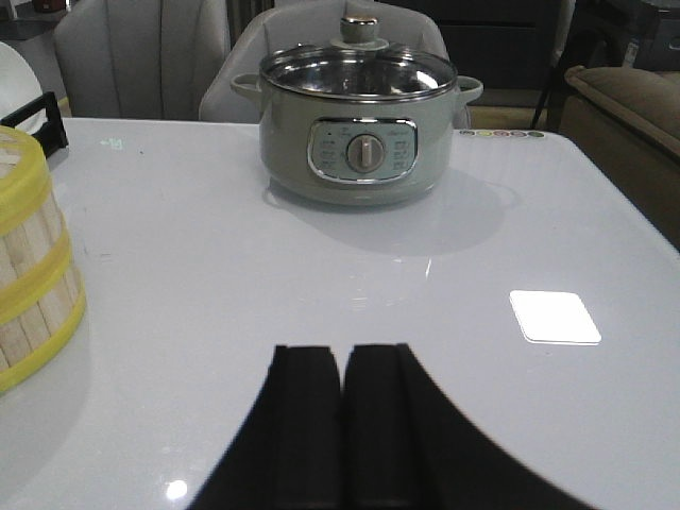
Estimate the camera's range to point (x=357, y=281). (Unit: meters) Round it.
0.50

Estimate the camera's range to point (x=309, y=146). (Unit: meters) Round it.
0.57

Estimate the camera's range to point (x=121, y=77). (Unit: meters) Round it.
1.45

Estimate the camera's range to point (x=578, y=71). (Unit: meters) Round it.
1.58

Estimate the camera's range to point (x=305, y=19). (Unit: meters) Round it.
0.96

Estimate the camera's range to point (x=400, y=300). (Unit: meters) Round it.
0.48

